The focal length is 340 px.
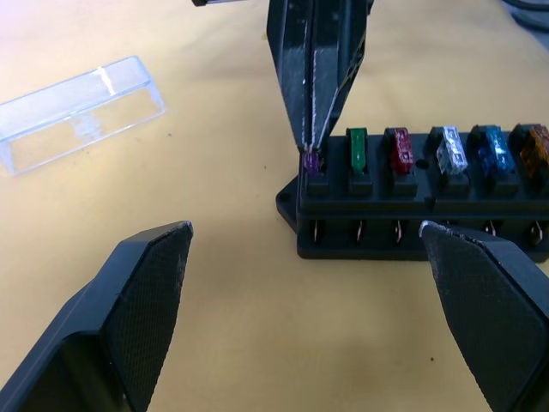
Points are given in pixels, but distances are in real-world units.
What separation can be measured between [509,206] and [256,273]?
0.10 m

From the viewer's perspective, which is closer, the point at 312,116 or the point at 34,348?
the point at 34,348

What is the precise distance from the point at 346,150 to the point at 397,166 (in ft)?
0.07

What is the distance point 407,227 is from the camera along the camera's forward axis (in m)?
0.13

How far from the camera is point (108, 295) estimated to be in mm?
60

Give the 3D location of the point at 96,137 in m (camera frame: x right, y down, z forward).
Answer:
(-0.109, -0.041, 0.203)

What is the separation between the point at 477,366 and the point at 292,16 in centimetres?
10.9

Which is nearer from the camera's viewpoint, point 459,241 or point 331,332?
point 459,241

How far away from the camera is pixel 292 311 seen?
130 mm

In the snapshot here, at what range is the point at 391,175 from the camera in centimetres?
12.4

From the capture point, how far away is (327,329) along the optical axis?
12.4cm

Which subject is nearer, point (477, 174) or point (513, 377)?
point (513, 377)

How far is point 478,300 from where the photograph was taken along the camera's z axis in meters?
0.07

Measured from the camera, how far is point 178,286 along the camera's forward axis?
9.1 cm

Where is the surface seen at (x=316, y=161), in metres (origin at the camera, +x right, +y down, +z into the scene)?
(0.014, -0.015, 0.119)

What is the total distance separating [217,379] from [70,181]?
142 millimetres

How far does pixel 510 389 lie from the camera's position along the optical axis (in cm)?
6.4

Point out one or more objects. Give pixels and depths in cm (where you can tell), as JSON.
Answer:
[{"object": "green fuse", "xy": [357, 148], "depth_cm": 12.4}, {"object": "clear cover", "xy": [80, 114]}, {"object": "purple fuse", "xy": [312, 160], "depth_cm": 11.8}]
